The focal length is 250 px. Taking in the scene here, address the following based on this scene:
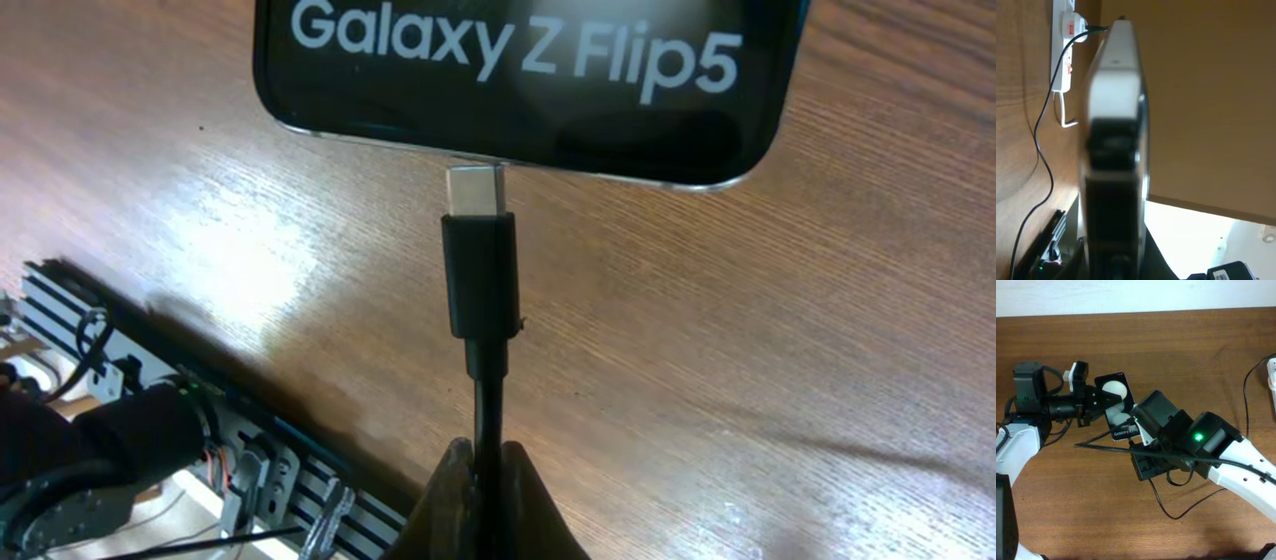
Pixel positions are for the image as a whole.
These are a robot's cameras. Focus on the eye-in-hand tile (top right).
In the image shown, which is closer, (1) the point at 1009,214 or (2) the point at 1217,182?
(1) the point at 1009,214

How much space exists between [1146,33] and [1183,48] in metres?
0.12

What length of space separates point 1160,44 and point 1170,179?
18.26 inches

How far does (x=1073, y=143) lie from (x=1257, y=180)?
0.63 metres

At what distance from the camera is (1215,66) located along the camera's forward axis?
79.2cm

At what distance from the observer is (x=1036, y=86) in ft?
1.46

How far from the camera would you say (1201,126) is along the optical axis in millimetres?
851

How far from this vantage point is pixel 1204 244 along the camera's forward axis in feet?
8.41

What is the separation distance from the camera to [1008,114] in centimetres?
36.4

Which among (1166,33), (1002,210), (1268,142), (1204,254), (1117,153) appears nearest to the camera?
(1117,153)

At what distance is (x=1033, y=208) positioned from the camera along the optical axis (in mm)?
494

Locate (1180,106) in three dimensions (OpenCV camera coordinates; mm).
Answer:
(146, -111, 839)

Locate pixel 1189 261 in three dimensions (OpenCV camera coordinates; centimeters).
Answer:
(55.2, 126.4, 263.4)

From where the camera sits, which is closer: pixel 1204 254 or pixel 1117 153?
pixel 1117 153

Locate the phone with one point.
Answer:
(1117, 77)

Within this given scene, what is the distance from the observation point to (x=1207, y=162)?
885 mm

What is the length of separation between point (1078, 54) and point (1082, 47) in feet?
0.12

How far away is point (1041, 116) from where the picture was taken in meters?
0.47
